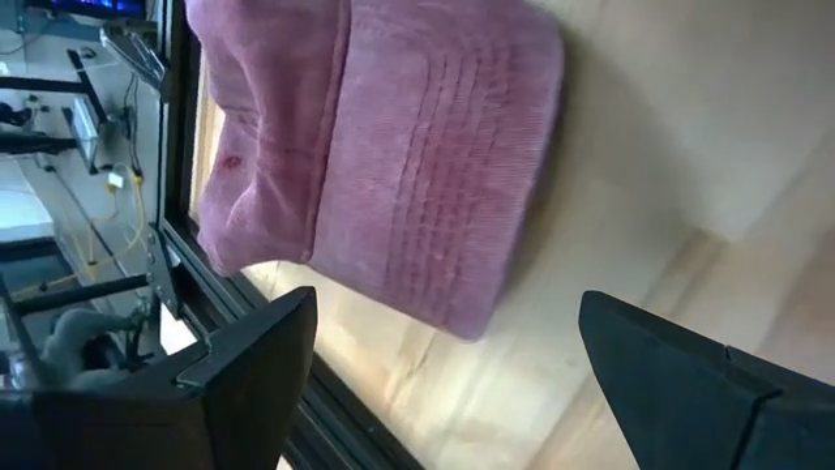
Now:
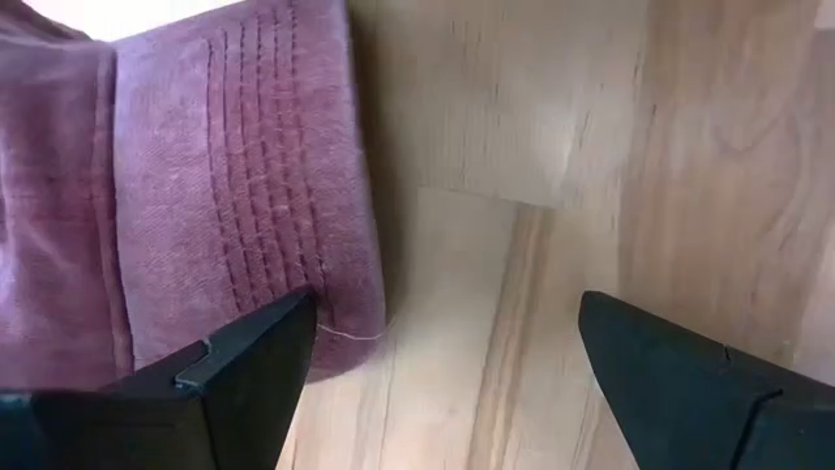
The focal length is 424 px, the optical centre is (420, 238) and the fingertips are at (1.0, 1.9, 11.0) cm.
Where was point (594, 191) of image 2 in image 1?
[781, 244]
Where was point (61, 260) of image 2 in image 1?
[284, 203]
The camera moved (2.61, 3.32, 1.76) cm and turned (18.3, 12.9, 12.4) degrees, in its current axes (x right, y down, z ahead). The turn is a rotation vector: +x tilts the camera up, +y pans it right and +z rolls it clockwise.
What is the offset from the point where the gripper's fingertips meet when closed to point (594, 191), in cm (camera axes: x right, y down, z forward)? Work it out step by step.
Same point in image 1: (781, 244)
Lens distortion: small
With the camera's turn undone = (781, 244) rotated by (-18.3, -12.9, -12.4) degrees = (655, 312)
Disparity in y = 312 − 191 = 121 px
Pixels from centre = 312 − 238 = 74 px
Depth = (focal length × move down − pixels from centre × move ahead) / disparity = (424 × 3.32 − 74 × 1.76) / 121 = (1407.68 − 130.24) / 121 = 1277.44 / 121 = 10.6 cm
Right of the camera = (x − centre x) × depth / focal length = (594 − 420) × 10.6 / 424 = 4.3 cm
Down from the camera = (y − centre y) × depth / focal length = (191 − 238) × 10.6 / 424 = -1.2 cm
Offset = (right, down, depth) − fingertips = (4.3, -1.2, 10.6) − (1.0, 1.9, 11.0) = (3.3, -3.1, -0.4) cm
Between the fingers? no
